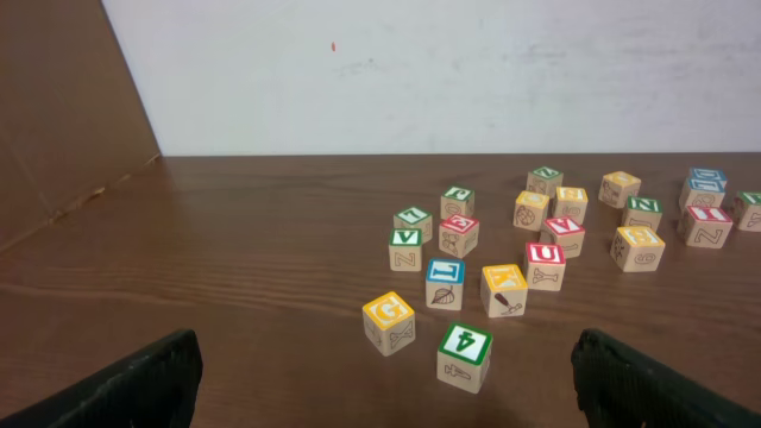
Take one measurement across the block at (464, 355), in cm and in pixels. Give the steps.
Physical size ~ 4.2 cm
Opposite edges: (453, 386), (475, 328)
Size in the image = sqrt((475 - 453)**2 + (386 - 328)**2) = 62 px
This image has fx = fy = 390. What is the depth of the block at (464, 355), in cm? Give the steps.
Depth = focal length * physical size / size in the image = 390 * 4.2 / 62 = 26.4 cm
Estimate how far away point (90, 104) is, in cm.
56.6
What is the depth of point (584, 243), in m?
0.39
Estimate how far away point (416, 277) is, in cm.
36.6
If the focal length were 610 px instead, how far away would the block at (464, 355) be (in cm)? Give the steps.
Depth = focal length * physical size / size in the image = 610 * 4.2 / 62 = 41.3 cm
